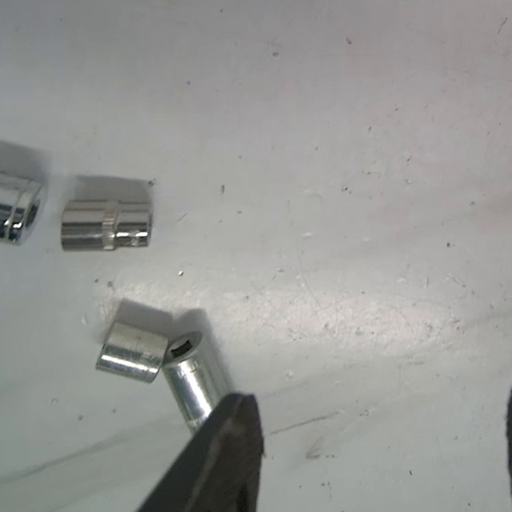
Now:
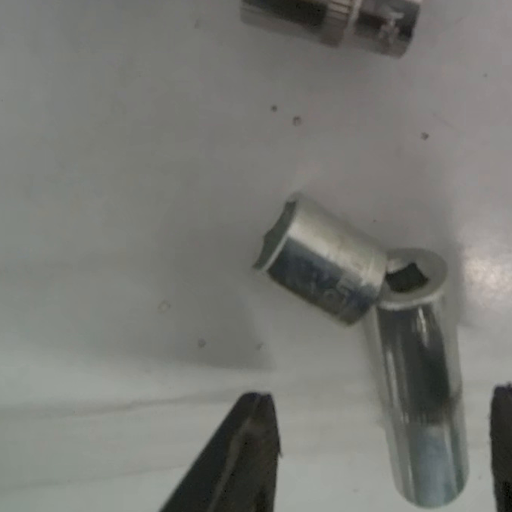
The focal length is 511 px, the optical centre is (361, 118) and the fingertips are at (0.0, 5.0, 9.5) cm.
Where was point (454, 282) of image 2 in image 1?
[211, 344]
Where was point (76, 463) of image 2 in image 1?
out of view
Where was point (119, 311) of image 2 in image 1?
[27, 411]
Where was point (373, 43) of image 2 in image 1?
[130, 245]
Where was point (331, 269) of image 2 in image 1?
[133, 355]
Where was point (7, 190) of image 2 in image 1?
out of view
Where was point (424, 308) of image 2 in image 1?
[185, 363]
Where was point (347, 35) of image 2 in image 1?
[116, 245]
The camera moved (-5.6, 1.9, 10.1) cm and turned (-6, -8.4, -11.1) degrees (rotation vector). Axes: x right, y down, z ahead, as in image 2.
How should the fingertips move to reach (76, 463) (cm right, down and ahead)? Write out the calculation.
Match in image 1: out of view, so can't triangulate
Depth by eye ≈ 11.0 cm
Right of the camera ≈ -6.2 cm
Down from the camera ≈ 7.0 cm
From the fingertips = (right, down, depth) - fingertips = (-6.2, 7.0, 11.0) - (0.0, 5.0, 9.5) = (-6.2, 2.0, 1.5) cm
Between the fingers? no
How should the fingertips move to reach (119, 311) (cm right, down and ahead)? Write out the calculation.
Match in image 1: (27, 411)
Lens distortion: small, but non-square pixels can throw off triangulation
Depth by eye ≈ 9.9 cm
Right of the camera ≈ -4.7 cm
Down from the camera ≈ 3.5 cm
From the fingertips = (right, down, depth) - fingertips = (-4.7, 3.5, 9.9) - (0.0, 5.0, 9.5) = (-4.7, -1.5, 0.4) cm
Between the fingers? maybe
